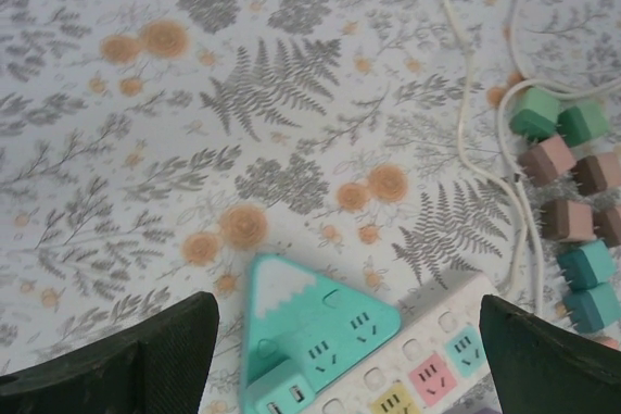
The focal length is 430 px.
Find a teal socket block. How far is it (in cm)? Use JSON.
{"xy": [587, 266], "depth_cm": 43.3}
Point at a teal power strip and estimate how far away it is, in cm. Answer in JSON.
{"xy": [312, 326], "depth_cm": 34.1}
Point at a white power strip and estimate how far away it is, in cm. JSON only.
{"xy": [380, 391], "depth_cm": 35.2}
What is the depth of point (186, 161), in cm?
38.1
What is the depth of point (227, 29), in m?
0.41
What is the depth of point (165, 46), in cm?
39.6
